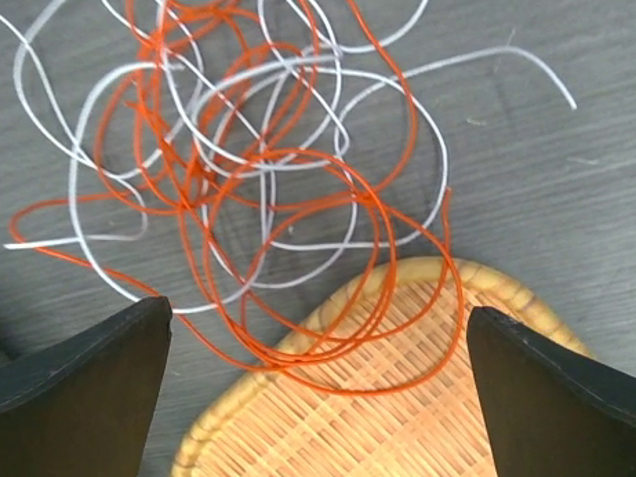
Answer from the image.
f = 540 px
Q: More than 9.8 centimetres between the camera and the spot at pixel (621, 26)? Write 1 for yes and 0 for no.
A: 1
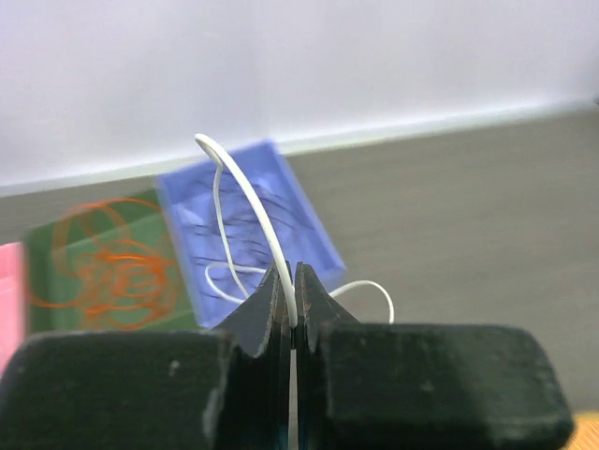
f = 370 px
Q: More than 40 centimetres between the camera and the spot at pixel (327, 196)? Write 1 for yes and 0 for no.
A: 1
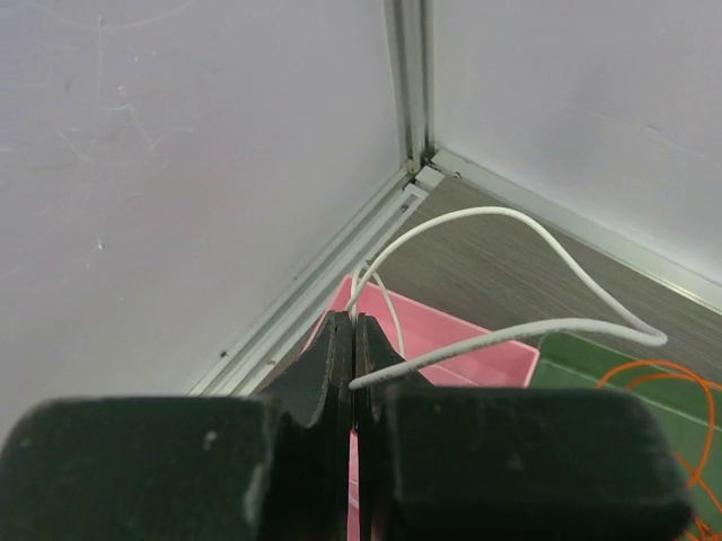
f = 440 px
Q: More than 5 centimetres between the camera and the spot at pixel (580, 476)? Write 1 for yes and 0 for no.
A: 0
